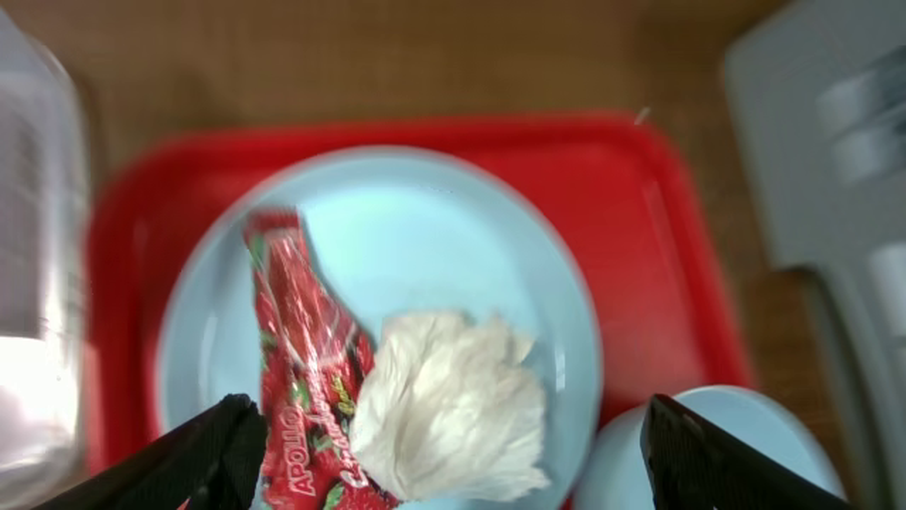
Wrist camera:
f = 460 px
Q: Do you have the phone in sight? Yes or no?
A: no
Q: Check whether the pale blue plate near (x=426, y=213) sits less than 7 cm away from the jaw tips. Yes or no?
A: no
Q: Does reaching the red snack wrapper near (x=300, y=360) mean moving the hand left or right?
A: left
